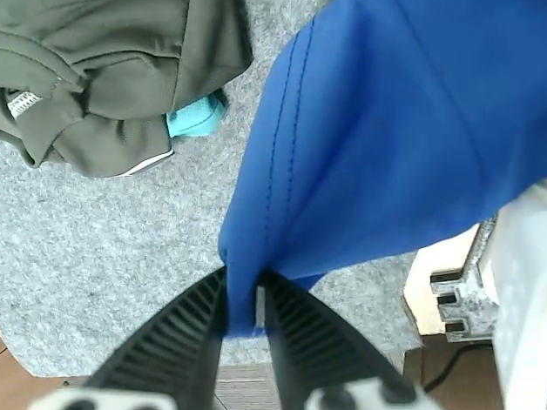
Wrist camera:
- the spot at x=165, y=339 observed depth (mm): 94
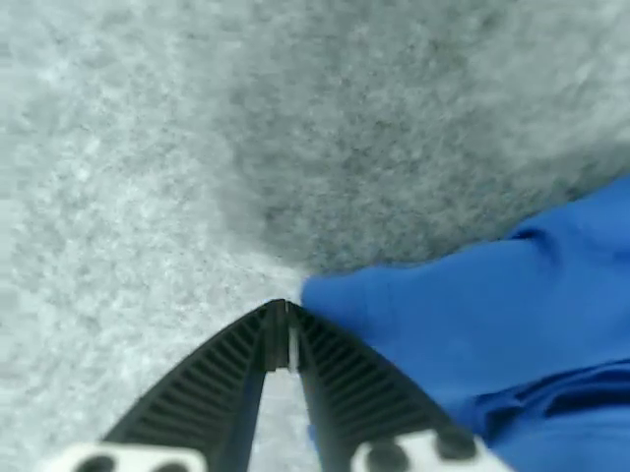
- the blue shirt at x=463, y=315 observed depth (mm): 111
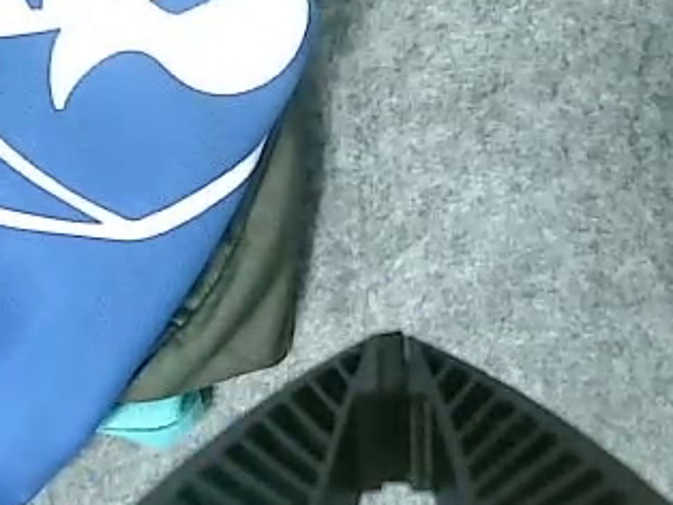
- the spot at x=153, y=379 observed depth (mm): 250
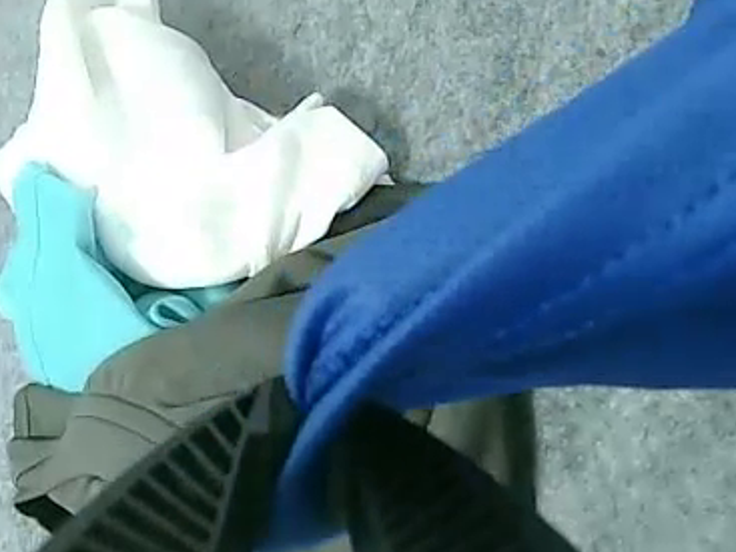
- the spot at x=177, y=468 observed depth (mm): 110
